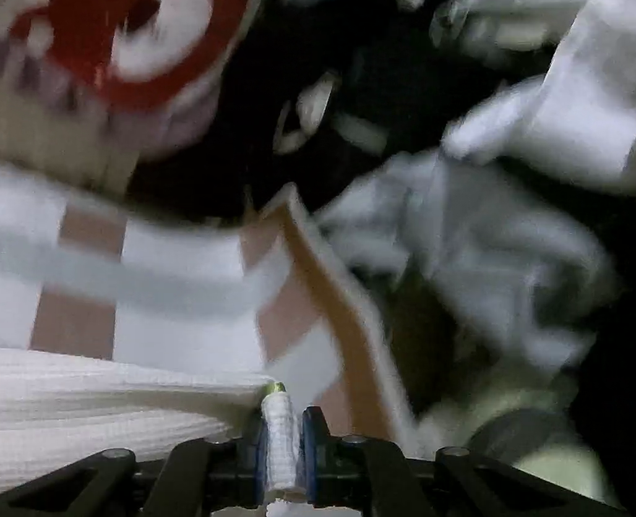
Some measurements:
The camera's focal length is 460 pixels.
### For this image, determine the depth of pixel column 225, row 239. Roughly is fine.
Approx. 51 cm

### For this image, determine the depth of pixel column 323, row 355. Roughly is fine.
Approx. 32 cm

### For this image, determine the depth of pixel column 40, row 244. Roughly is fine.
Approx. 37 cm

### For this image, determine the depth of pixel column 73, row 182. Roughly is fine.
Approx. 44 cm

### For this image, determine the depth of pixel column 43, row 251. Roughly is fine.
Approx. 36 cm

